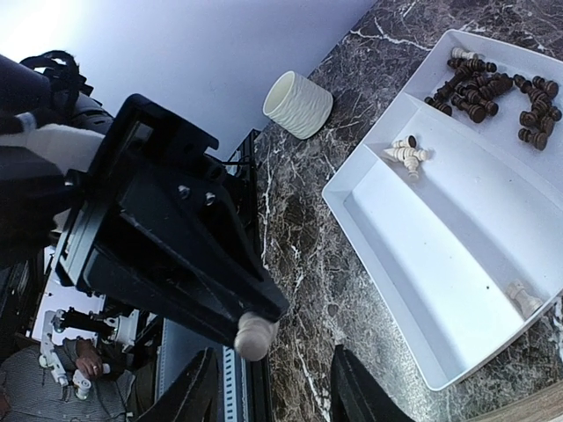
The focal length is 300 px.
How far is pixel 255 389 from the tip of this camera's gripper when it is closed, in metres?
0.352

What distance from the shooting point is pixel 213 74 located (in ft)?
2.152

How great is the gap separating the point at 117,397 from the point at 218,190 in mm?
1071

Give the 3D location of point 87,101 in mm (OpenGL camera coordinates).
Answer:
(-123, 73, -164)

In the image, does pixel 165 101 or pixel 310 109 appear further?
pixel 165 101

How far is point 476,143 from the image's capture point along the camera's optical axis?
0.793ft

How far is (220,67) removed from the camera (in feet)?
2.108

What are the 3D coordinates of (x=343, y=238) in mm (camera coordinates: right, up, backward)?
(86, -33, -362)

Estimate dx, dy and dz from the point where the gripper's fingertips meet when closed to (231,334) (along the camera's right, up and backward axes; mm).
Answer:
(-16, 4, -16)

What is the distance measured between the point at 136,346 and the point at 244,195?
763mm

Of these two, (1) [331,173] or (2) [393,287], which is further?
(1) [331,173]

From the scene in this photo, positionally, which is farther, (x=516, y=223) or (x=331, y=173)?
(x=331, y=173)

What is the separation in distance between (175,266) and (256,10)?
2.040 feet

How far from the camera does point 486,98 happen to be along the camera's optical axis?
0.768 ft

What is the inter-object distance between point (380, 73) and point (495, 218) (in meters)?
0.299

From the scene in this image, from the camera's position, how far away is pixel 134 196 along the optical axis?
106 millimetres

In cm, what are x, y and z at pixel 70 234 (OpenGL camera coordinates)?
(-9.6, -1.1, -12.0)

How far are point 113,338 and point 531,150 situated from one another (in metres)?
1.260

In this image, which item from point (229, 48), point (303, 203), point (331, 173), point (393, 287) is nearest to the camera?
point (393, 287)

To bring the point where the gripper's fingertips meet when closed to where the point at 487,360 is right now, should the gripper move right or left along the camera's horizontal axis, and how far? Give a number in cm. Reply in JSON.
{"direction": "right", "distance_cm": 15.5}

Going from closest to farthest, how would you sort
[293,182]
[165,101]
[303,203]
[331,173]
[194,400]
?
[194,400], [331,173], [303,203], [293,182], [165,101]

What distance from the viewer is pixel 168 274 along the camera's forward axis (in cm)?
11.6

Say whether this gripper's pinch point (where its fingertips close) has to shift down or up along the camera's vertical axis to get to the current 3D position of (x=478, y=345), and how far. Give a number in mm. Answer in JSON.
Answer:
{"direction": "down", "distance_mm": 52}

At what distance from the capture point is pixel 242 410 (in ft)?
1.250

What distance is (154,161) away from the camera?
0.443 ft

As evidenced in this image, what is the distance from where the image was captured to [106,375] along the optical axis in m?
0.861

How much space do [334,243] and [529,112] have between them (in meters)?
0.267
